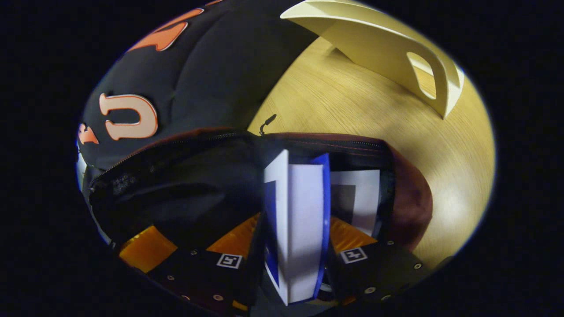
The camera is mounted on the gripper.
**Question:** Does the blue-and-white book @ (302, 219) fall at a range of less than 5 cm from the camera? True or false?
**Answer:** False.

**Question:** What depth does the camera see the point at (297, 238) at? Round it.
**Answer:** 9 cm.

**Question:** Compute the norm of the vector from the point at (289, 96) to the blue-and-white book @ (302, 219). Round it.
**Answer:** 36 cm.

